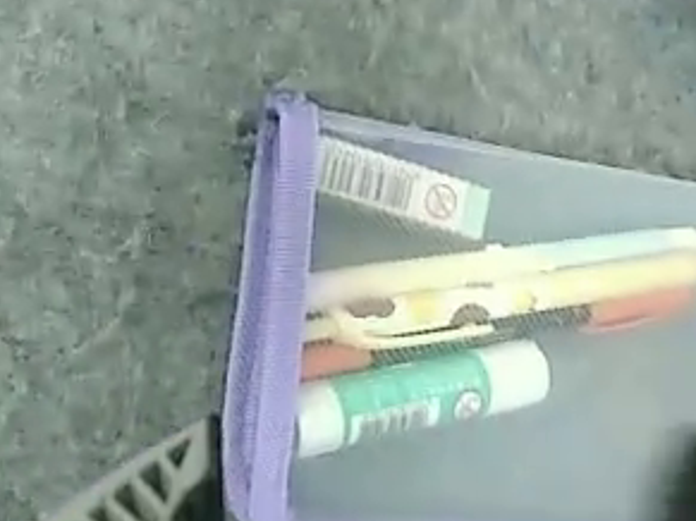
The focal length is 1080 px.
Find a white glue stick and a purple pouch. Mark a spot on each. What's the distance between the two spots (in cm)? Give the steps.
White glue stick: pixel (489, 381), depth: about 31.2 cm
Purple pouch: pixel (498, 443), depth: about 32.5 cm
Offset in the image plane: about 2.1 cm
Depth offset = 32.5 - 31.2 = 1.3 cm
Distance = sqrt(offset in the image plane^2 + depth offset^2) = sqrt(2.1^2 + 1.3^2) = 2.5 cm
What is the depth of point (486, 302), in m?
0.314
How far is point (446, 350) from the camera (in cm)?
30.7
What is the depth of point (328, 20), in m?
0.315
